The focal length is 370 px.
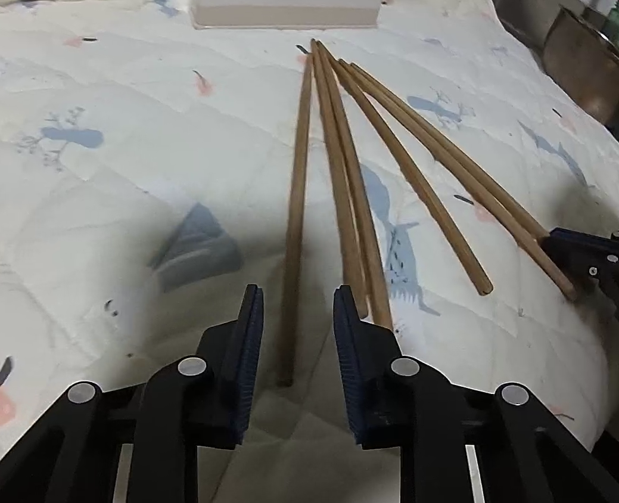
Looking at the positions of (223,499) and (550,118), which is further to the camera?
(550,118)

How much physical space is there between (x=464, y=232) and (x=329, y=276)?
3.37 inches

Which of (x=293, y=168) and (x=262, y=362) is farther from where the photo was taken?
(x=293, y=168)

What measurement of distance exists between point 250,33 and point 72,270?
24.6cm

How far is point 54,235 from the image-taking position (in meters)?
0.14

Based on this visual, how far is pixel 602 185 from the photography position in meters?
0.26

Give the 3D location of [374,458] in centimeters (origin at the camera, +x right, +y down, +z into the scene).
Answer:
(2.5, 8.0, 12.4)

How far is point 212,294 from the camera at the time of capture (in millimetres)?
149

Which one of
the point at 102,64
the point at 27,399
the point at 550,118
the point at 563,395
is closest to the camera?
the point at 27,399

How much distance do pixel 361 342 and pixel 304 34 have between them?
0.956 ft

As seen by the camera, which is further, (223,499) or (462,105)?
(462,105)

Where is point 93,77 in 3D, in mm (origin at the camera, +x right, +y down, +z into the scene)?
(-156, -121, 209)

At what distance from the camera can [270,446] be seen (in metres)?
0.12

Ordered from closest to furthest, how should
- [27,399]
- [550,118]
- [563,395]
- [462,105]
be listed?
[27,399] → [563,395] → [462,105] → [550,118]

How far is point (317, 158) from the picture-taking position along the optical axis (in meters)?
0.20

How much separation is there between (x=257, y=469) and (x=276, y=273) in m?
0.08

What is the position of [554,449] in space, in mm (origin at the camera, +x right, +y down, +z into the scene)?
(49, 42, 54)

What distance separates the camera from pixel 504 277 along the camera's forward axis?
181 millimetres

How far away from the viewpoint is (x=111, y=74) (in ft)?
0.70

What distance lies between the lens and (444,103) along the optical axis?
0.867 ft

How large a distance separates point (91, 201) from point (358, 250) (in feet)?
0.44

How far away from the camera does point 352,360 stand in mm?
89

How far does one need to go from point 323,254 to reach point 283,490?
104 millimetres
